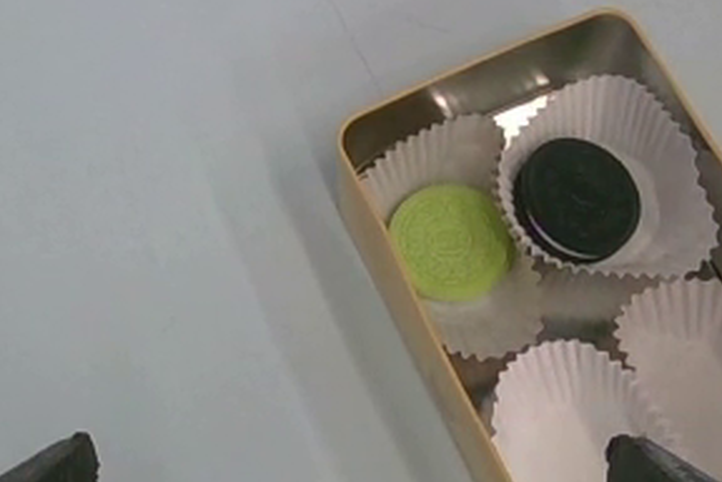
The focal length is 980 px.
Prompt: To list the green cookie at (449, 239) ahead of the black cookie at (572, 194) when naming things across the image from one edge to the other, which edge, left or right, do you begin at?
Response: left

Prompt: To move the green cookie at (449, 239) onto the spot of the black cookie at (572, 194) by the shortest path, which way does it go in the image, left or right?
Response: right

